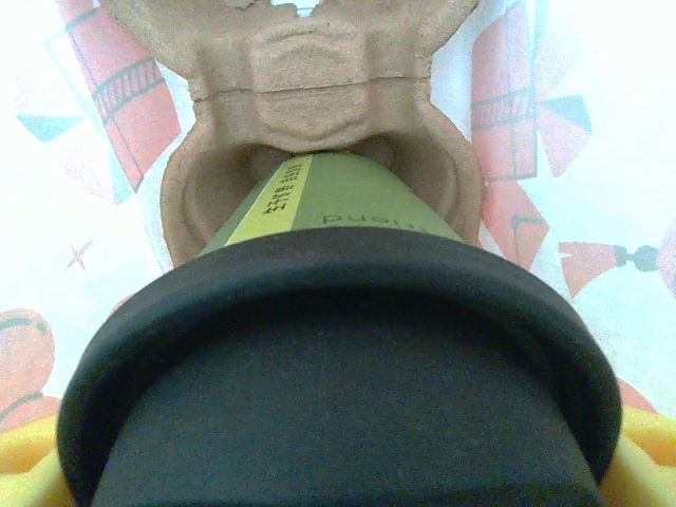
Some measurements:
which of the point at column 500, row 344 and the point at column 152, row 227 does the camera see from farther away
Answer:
the point at column 152, row 227
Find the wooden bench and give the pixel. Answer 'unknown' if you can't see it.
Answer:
unknown
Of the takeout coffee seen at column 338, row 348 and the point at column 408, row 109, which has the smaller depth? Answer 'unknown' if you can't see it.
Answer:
the takeout coffee seen at column 338, row 348
